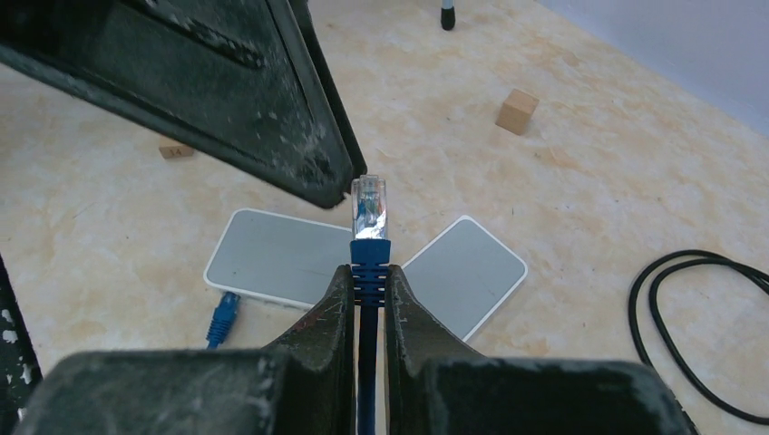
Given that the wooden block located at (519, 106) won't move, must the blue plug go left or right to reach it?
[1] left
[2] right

[2] right

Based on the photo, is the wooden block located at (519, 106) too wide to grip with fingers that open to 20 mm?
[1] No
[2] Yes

[2] Yes

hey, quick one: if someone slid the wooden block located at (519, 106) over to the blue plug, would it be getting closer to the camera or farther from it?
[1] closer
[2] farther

[1] closer

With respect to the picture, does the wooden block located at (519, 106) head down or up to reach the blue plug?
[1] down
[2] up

[1] down

